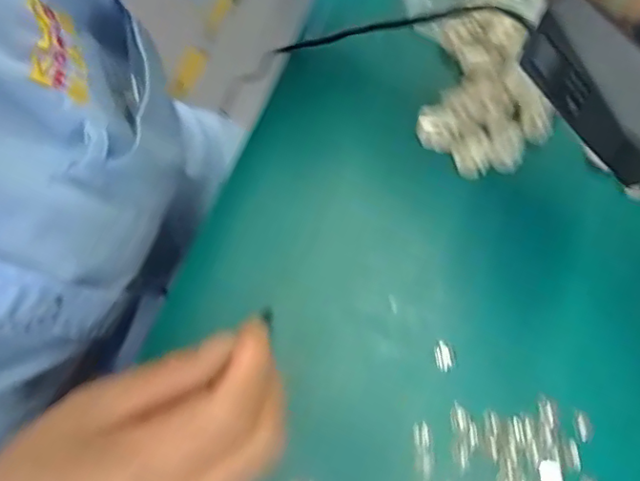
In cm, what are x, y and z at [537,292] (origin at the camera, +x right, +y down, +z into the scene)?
(12.1, 2.9, 29.3)

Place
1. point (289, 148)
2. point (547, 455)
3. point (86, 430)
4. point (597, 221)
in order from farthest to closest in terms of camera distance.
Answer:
point (289, 148), point (597, 221), point (547, 455), point (86, 430)

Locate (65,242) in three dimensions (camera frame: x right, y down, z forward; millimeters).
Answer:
(-105, 1, 243)

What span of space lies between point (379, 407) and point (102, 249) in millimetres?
149

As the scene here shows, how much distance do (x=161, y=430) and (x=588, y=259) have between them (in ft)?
0.773

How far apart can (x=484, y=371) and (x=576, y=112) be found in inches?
5.79

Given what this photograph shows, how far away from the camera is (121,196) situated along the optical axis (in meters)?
0.260

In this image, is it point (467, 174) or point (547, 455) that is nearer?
point (547, 455)

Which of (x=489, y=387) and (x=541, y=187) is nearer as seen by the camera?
(x=489, y=387)

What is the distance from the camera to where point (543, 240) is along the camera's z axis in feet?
0.990

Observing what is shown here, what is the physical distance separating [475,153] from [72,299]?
21.5 centimetres

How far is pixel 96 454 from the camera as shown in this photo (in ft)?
0.649

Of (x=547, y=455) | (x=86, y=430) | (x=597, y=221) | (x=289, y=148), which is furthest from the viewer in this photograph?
(x=289, y=148)

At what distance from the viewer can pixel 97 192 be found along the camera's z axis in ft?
0.810

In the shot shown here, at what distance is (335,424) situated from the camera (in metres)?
0.269

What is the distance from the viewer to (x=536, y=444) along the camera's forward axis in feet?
0.851

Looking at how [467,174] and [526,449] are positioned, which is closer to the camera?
[526,449]

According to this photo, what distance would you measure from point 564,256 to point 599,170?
0.182 ft

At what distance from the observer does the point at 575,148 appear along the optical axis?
306 millimetres

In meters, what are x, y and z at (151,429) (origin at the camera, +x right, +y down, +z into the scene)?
(-0.057, 0.065, 0.197)

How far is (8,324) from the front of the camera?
0.800 feet

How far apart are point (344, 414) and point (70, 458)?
0.120 m

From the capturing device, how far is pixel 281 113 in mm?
352
